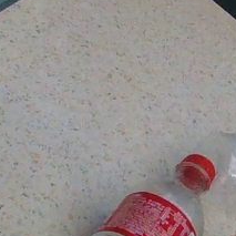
Query: Identify the one closer to the camera: the spot at pixel (166,48) or the spot at pixel (74,173).
Result: spot at pixel (74,173)
Query: How far is the spot at pixel (74,173) located from the spot at pixel (190,107) in m? No need to be exact.
Result: 0.18
Query: Between the spot at pixel (147,60) and the spot at pixel (232,201), which is further from where the shot was taken?
Result: spot at pixel (147,60)
Query: Find the depth of the spot at pixel (190,107). I need it in m. No need to be exact.
Result: 0.48
Query: How far from the spot at pixel (147,60) is the spot at pixel (155,212) in m? No need to be exact.
Result: 0.23
